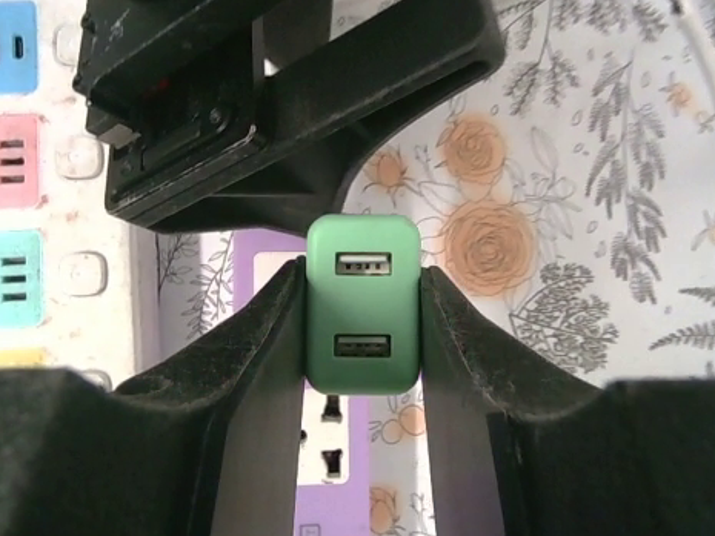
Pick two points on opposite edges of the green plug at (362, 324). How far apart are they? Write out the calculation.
Physical size ≈ 3.9 cm
Endpoints: (362, 215), (362, 393)
Apparent size = 393 - 215 = 178 px
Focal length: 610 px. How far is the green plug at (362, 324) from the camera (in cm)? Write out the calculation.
Distance = focal length · physical size / apparent size = 610 · 3.9 / 178 = 13.4 cm
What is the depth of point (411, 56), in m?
0.117
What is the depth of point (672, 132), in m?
0.268
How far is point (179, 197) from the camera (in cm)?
14.2
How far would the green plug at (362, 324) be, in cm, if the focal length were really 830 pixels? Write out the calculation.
Distance = focal length · physical size / apparent size = 830 · 3.9 / 178 = 18.2 cm
